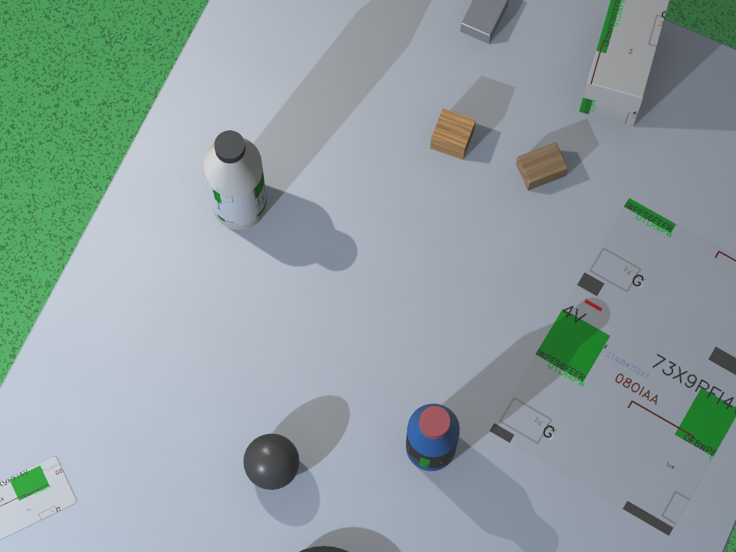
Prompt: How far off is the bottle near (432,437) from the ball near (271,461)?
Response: It comes to 17cm.

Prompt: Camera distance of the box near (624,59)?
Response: About 213cm from the camera.

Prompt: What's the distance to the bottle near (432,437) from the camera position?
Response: I'd estimate 198cm.

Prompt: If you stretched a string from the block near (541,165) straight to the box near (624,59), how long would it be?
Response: approx 14cm

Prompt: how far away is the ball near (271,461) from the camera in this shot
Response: 203cm from the camera.

